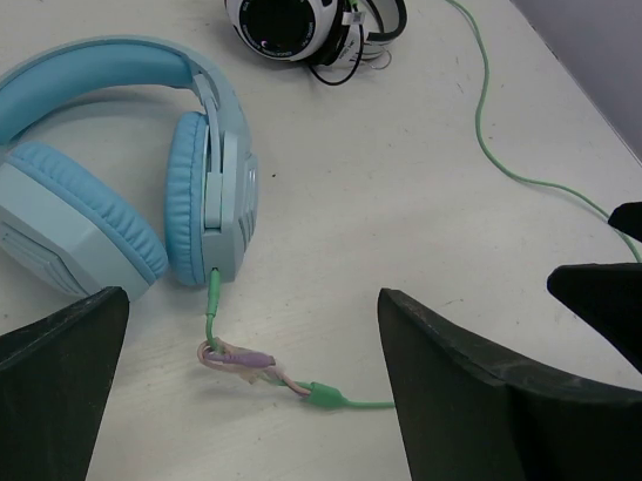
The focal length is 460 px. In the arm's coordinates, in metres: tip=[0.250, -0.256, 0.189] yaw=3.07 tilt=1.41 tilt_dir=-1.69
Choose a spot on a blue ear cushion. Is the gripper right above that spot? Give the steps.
Blue ear cushion: pixel (53, 169)
Where the gripper would land: (181, 400)
Error right in the picture ≈ -0.087 m
Error up in the picture ≈ 0.090 m
Picture right, in the arm's axes = (cos(yaw), sin(yaw)) = (cos(3.07), sin(3.07)) = (-0.997, 0.072)
Picture up, in the arm's axes = (-sin(yaw), cos(yaw)) = (-0.072, -0.997)
Move = error right × picture right + error up × picture up = -0.087 × (-0.997, 0.072) + 0.090 × (-0.072, -0.997) = (0.080, -0.096) m
New position = tip + move = (0.250, -0.256) + (0.080, -0.096) = (0.330, -0.352) m
Length of the move = √(0.080² + (-0.096)²) = 0.125 m
Lined up (within 0.02 m)? 0.125 ≥ 0.02, so no
